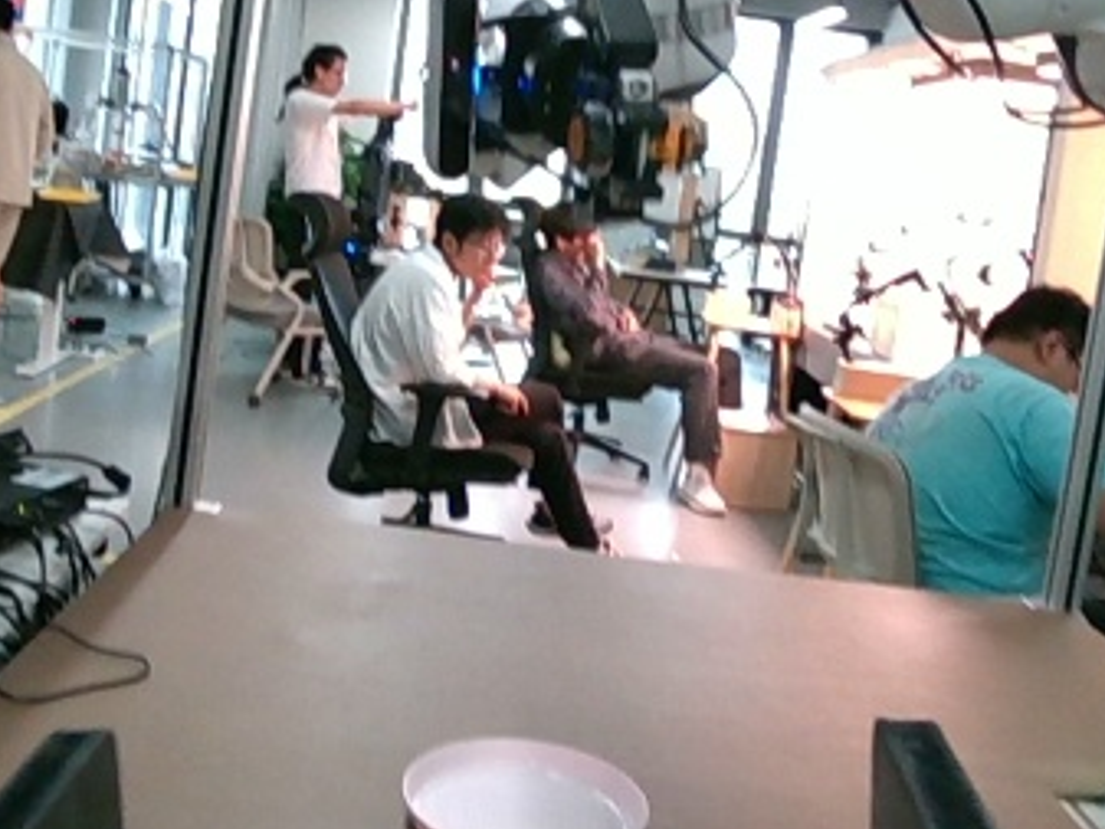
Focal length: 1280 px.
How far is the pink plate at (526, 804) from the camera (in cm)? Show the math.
Actual size ≈ 18.6 cm
Opposite edges: (404, 809), (650, 809)
Apparent size = 650 - 404 = 246 px
Depth = focal length · actual size / apparent size = 1280 · 18.6 / 246 = 96.8 cm
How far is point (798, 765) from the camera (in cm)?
110.3
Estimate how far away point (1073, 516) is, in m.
1.667
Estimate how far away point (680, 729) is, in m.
1.143
